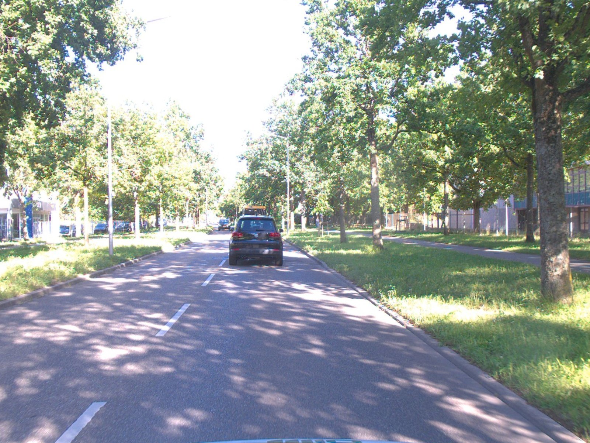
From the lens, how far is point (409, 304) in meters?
9.90

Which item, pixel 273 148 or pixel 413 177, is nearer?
pixel 413 177

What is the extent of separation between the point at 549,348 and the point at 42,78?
14.2 m

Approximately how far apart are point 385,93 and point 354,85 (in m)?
1.46

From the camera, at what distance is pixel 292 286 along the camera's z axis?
13713 mm

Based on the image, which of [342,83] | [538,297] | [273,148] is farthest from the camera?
[273,148]

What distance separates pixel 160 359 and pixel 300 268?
41.5 feet

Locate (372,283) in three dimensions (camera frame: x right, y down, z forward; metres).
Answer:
(1.72, 1.29, 13.13)

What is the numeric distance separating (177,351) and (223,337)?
1.03 metres

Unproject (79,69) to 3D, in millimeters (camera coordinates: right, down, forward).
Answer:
(-6064, -4053, 16597)

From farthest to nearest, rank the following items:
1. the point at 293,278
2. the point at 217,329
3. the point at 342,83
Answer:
the point at 342,83, the point at 293,278, the point at 217,329

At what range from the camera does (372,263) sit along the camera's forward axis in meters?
18.8

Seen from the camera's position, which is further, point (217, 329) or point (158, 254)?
point (158, 254)

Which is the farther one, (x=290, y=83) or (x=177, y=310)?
(x=290, y=83)

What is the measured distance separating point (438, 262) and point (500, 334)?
11.5 meters

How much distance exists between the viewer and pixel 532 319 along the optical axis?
8.34 m

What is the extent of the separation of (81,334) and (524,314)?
630 cm

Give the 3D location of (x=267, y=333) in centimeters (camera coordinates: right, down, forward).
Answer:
(-38, 145, 811)

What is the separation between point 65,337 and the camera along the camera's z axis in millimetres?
7986

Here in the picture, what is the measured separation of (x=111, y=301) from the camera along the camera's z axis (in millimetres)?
11527

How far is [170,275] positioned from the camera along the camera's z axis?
16.7 meters

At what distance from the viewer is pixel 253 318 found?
9321 millimetres

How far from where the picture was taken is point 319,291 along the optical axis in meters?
13.0
